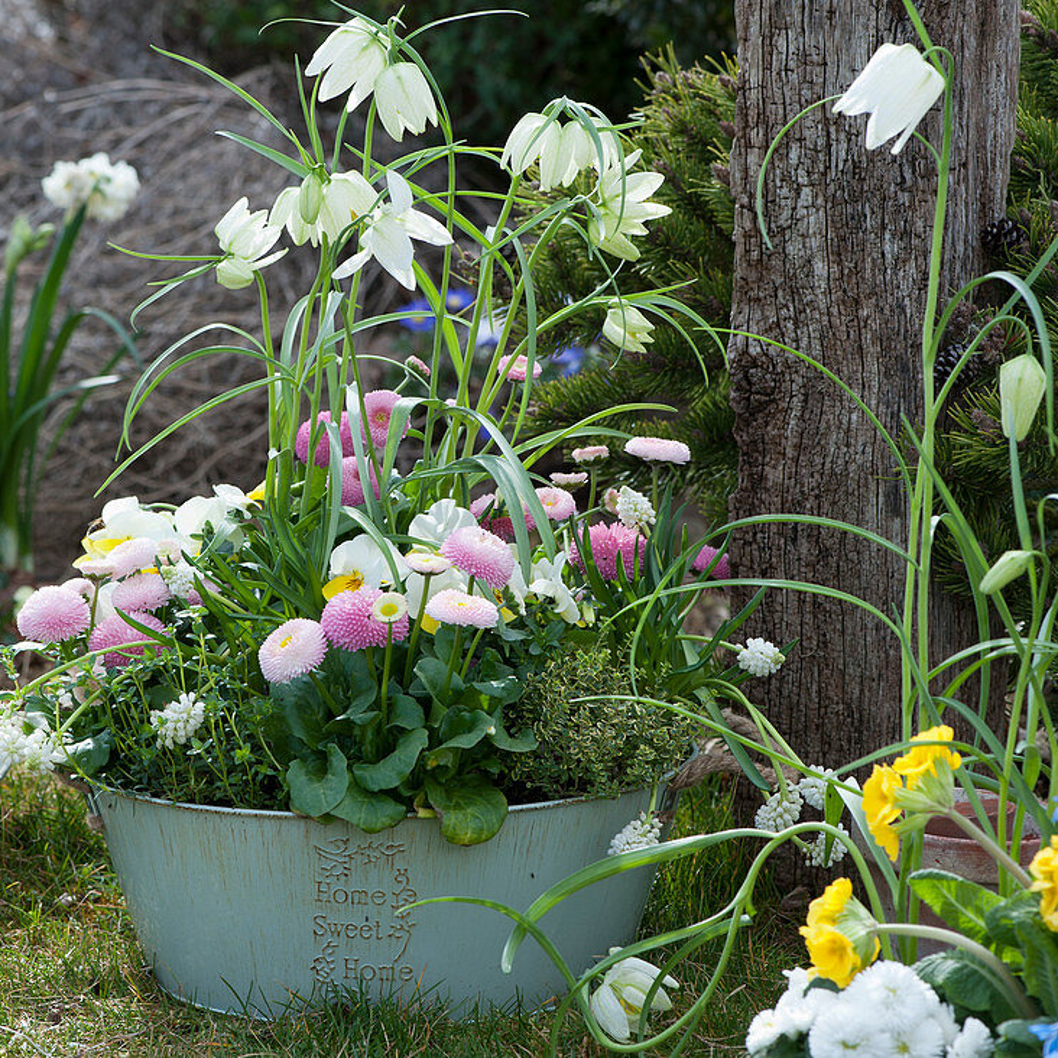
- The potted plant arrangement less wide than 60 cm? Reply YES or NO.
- YES
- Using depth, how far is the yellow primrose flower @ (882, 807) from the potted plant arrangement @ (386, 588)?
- 30.2 cm
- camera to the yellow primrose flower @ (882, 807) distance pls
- 98.0 cm
